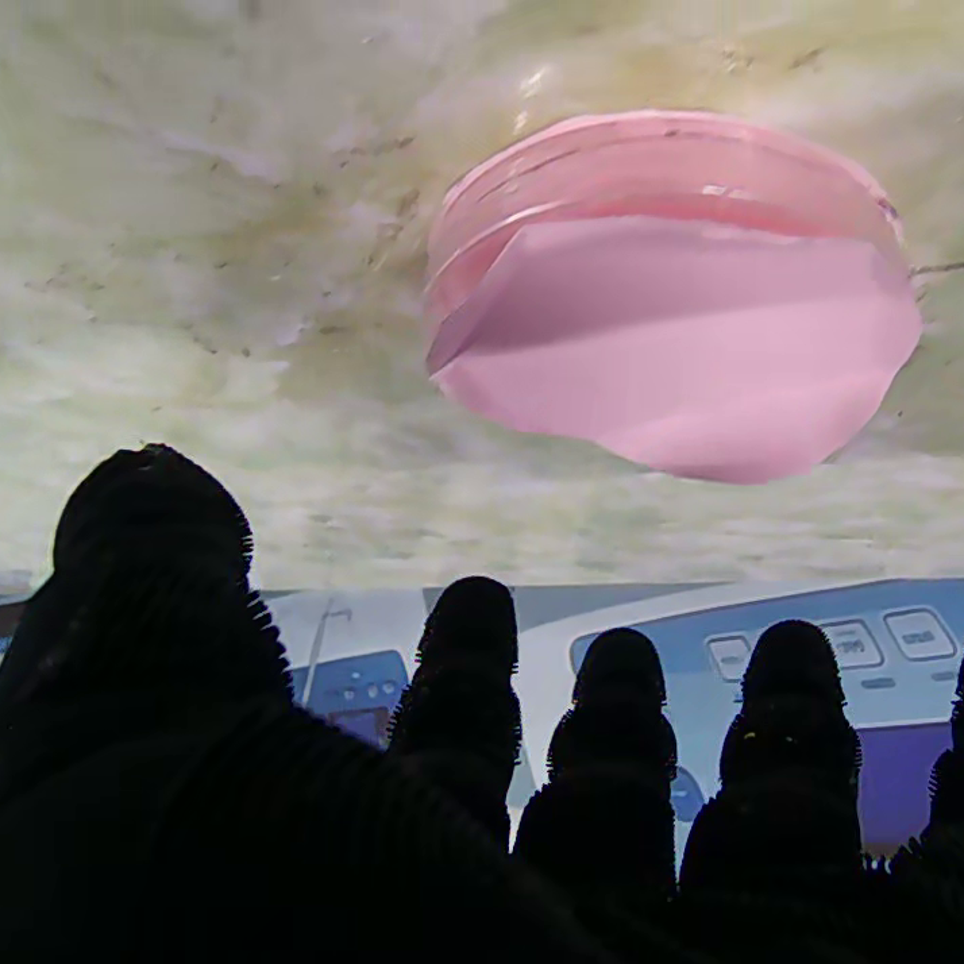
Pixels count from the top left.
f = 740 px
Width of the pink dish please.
About 8.7 cm.
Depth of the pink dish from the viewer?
I'd say 12.1 cm.
